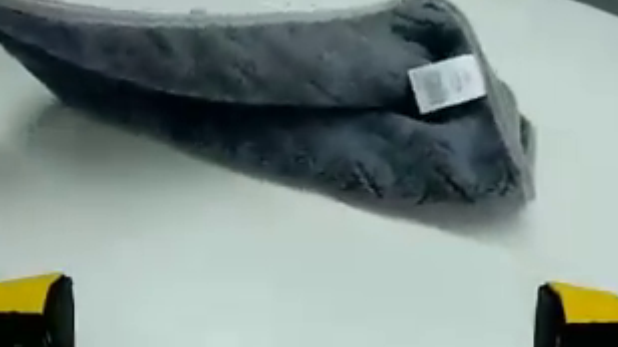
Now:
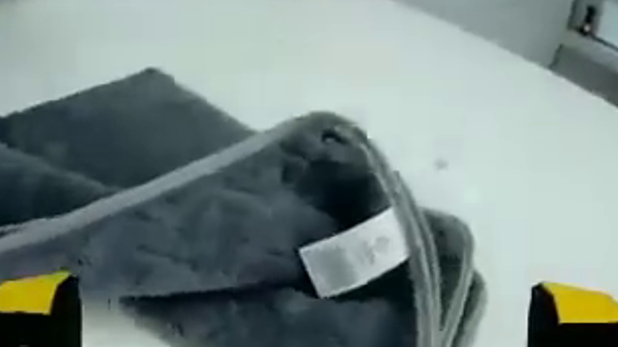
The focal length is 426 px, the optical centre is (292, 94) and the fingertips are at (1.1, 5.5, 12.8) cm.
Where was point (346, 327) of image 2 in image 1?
[447, 137]
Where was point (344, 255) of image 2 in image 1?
[441, 79]
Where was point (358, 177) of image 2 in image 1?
[449, 30]
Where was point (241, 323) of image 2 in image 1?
[358, 147]
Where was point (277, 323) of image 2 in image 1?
[389, 144]
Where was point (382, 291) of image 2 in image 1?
[471, 111]
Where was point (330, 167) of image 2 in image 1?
[428, 25]
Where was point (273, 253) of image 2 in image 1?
[390, 74]
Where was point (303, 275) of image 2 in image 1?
[410, 94]
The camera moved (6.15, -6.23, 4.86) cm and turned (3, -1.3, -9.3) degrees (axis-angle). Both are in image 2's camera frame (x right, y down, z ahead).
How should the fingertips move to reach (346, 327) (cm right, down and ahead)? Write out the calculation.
Match in image 1: (447, 137)
Lens distortion: too large to triangulate
Estimated depth ≈ 18.6 cm
Right of the camera ≈ 2.7 cm
Down from the camera ≈ 11.5 cm
From the fingertips = (right, down, depth) - fingertips = (2.7, 11.5, 18.6) - (1.1, 5.5, 12.8) = (1.6, 6.0, 5.8) cm
Between the fingers? no
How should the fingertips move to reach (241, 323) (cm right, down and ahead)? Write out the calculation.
Match in image 1: (358, 147)
Lens distortion: too large to triangulate
Estimated depth ≈ 18.8 cm
Right of the camera ≈ -2.5 cm
Down from the camera ≈ 11.4 cm
From the fingertips = (right, down, depth) - fingertips = (-2.5, 11.4, 18.8) - (1.1, 5.5, 12.8) = (-3.6, 5.9, 6.0) cm
Between the fingers? no
